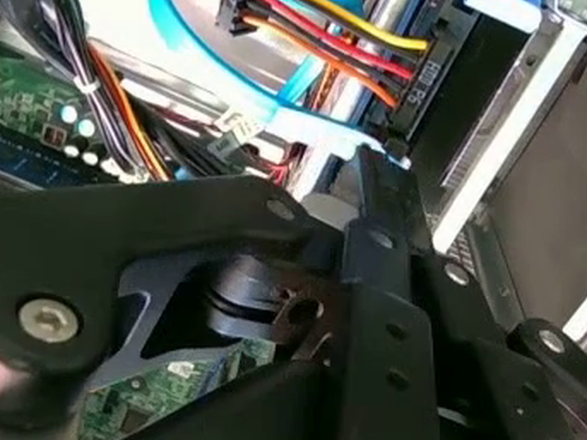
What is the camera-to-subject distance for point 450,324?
106 millimetres

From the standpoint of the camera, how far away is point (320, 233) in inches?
4.74

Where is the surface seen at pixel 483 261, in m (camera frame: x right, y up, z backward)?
(0.085, -0.019, -0.300)

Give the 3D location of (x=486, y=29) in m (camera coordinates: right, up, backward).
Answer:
(0.046, 0.045, -0.159)

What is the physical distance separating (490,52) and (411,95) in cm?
2.2

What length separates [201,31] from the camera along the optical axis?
32.1 cm

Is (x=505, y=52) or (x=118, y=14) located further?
(x=118, y=14)

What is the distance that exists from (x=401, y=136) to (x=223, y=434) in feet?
0.357

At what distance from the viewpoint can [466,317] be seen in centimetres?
10.9

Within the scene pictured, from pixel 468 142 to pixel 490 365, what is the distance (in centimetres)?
9.0

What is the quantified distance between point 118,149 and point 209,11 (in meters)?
0.083

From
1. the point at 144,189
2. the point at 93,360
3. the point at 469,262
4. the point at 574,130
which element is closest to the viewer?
the point at 93,360

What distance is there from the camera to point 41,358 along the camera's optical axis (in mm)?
69

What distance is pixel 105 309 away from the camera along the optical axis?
0.256 ft

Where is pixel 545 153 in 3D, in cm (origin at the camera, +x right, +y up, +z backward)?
(11.2, 3.0, -29.6)

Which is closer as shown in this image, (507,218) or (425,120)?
(425,120)

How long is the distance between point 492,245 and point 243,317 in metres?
0.219

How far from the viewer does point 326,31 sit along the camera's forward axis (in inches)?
6.21

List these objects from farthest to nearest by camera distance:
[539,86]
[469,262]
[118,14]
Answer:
[118,14] → [469,262] → [539,86]

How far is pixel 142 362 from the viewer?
0.108 metres

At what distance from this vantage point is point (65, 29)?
0.249 metres

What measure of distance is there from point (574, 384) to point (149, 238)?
70 millimetres
